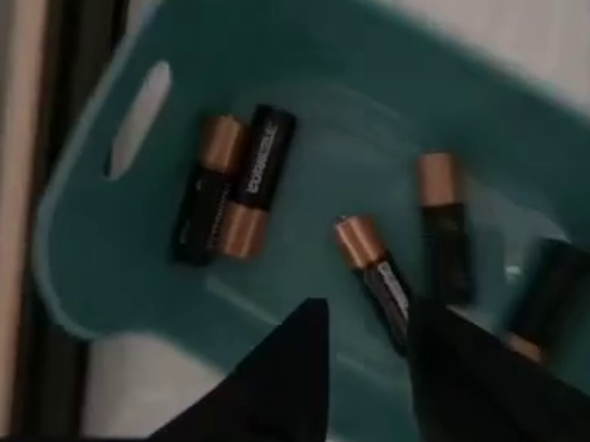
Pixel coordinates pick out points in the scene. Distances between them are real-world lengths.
The segment joining the spot at (235, 24) and the spot at (364, 257) has a length of 3.2 in.
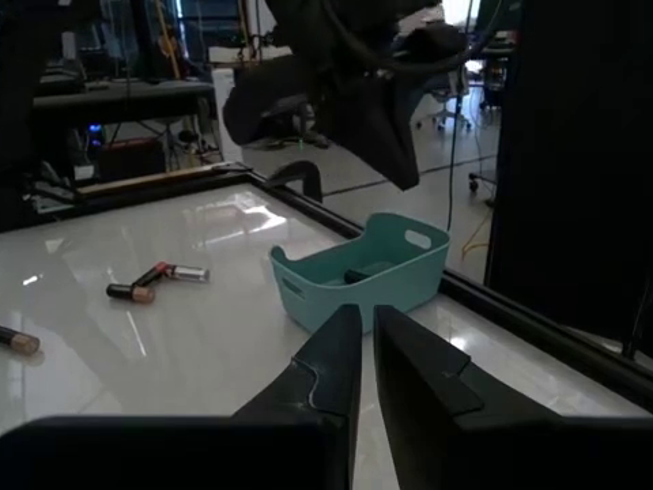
The segment joining the spot at (567, 27) and the spot at (525, 168) has a length of 16.8 in.
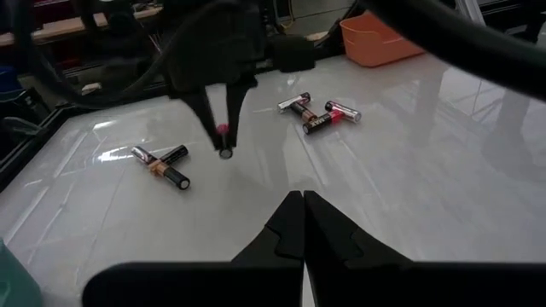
The segment joining the spot at (26, 95) and the spot at (351, 215) has a length of 93.9 in.
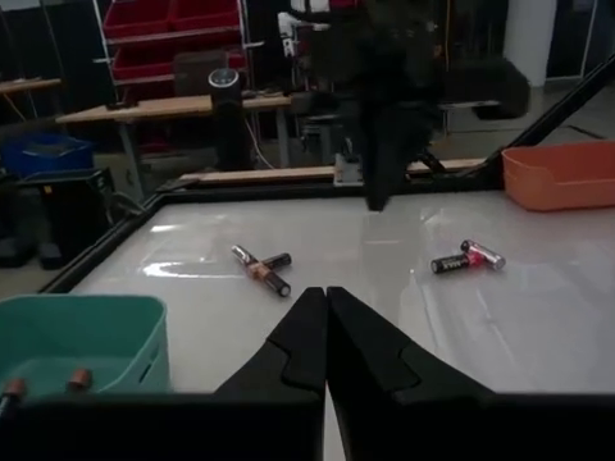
The segment joining the spot at (112, 266) and the spot at (447, 386) has a length of 19.6 in.
